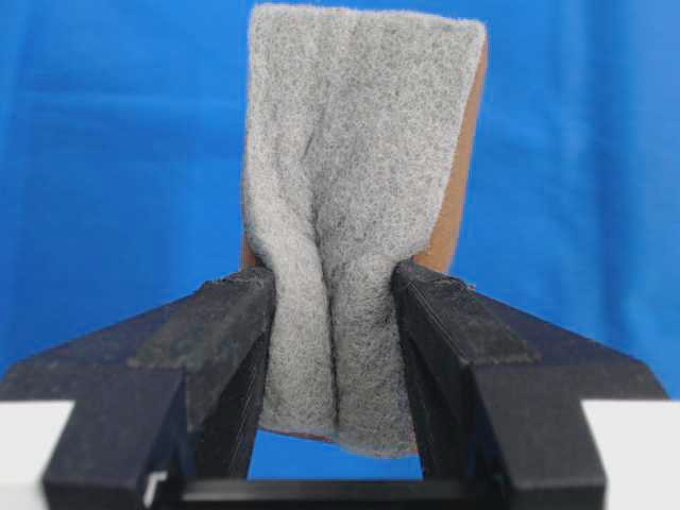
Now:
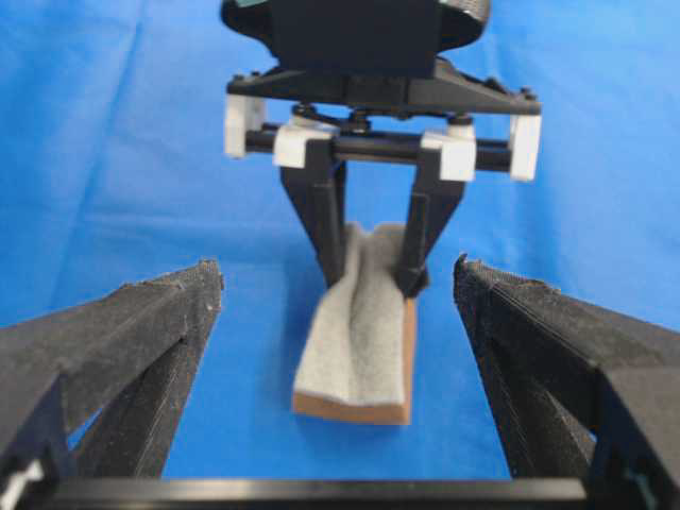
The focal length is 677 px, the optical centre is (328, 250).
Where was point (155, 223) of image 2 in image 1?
[113, 102]
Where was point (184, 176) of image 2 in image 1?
[145, 32]
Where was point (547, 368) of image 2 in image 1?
on the gripper
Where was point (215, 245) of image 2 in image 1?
[191, 134]
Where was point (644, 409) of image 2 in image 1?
on the gripper
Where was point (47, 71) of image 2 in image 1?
out of view
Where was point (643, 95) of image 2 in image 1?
out of view
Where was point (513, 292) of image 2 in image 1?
on the gripper
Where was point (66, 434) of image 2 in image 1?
on the gripper
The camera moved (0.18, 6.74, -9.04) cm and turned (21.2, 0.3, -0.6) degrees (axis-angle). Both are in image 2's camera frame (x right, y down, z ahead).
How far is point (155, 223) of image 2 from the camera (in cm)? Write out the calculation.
Same point in image 1: (113, 102)
Lens distortion: small
Corrected for the turn = (113, 102) rotated by (-21.2, -0.3, 0.6) degrees = (112, 353)
Shift in y = 353 - 223 = 130 px
Pixels from centre = 353 - 250 = 103 px
Depth = (focal length * move down - pixels from centre * move ahead) / shift = (677 * 6.74 - 103 * (-9.04)) / 130 = (4562.98 - (-931.12)) / 130 = 5494.1 / 130 = 42.3 cm
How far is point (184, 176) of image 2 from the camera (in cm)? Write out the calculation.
Same point in image 1: (145, 32)
Lens distortion: small
Corrected for the turn = (145, 32) rotated by (-21.2, -0.3, 0.6) degrees = (151, 288)
Shift in y = 288 - 176 = 112 px
Pixels from centre = 288 - 250 = 38 px
Depth = (focal length * move down - pixels from centre * move ahead) / shift = (677 * 6.74 - 38 * (-9.04)) / 112 = (4562.98 - (-343.52)) / 112 = 4906.5 / 112 = 43.8 cm
